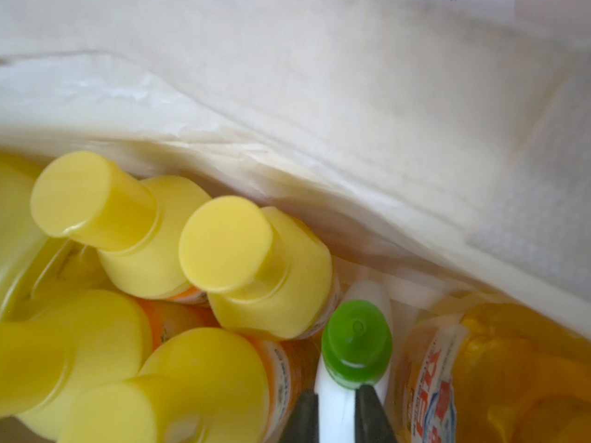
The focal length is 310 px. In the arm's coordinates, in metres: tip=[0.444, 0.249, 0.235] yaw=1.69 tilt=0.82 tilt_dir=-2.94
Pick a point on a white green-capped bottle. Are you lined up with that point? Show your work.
White green-capped bottle: at (338, 433)
Where the gripper would land if lowered vertically: (345, 391)
Offset right in the picture ≈ -0.004 m
Offset up in the picture ≈ -0.017 m
Picture right, in the arm's axes = (cos(yaw), sin(yaw)) = (cos(1.69), sin(1.69)) = (-0.119, 0.993)
Picture up, in the arm's axes = (-sin(yaw), cos(yaw)) = (-0.993, -0.119)
Move = offset right × picture right + offset up × picture up = -0.004 × (-0.119, 0.993) + (-0.017) × (-0.993, -0.119) = (0.017, -0.002) m
Target = tip + move = (0.444, 0.249) + (0.017, -0.002) = (0.461, 0.247) m
Distance to move = √(0.017² + (-0.002)²) = 0.017 m
Lined up (within 0.02 m)? 0.017 < 0.02, so yes
